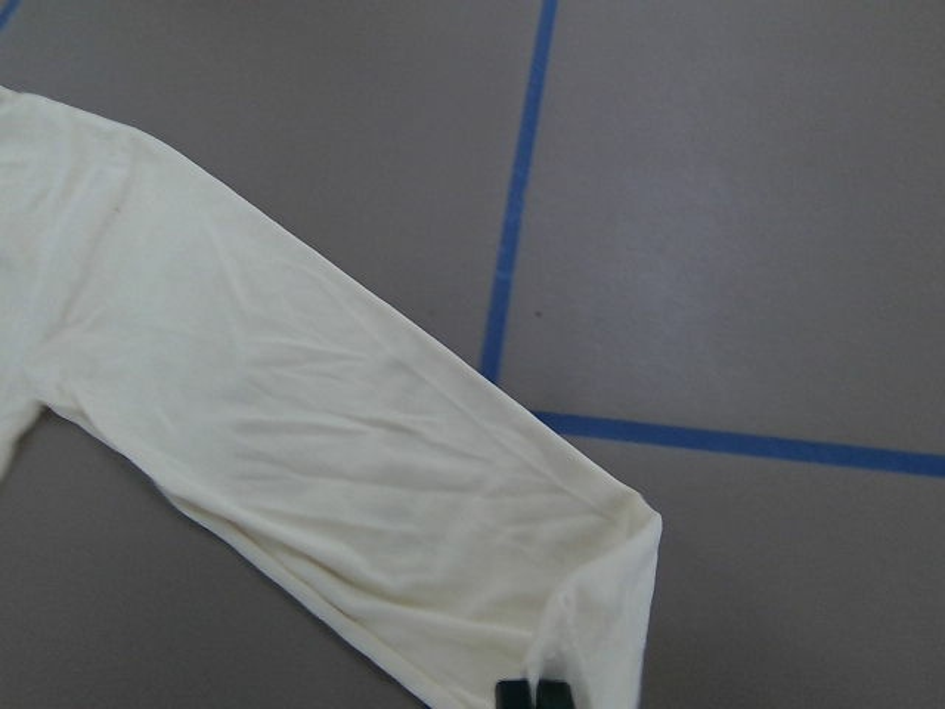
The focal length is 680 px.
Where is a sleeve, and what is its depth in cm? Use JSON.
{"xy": [293, 414], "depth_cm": 33.3}
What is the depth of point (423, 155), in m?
0.400
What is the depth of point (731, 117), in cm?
38.9
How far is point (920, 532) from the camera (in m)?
0.280
